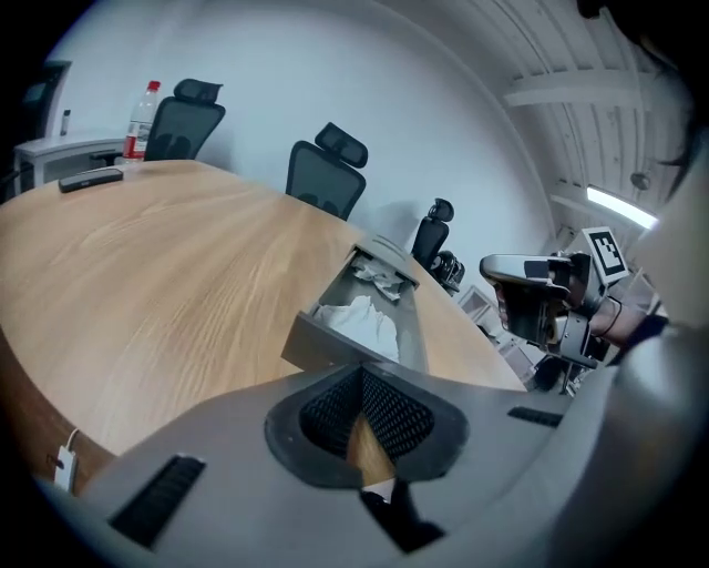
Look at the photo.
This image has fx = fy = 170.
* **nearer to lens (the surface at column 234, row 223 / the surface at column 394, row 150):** the surface at column 234, row 223
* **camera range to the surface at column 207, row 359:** 9 cm
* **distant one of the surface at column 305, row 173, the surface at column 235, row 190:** the surface at column 305, row 173
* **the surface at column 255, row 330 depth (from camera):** 13 cm
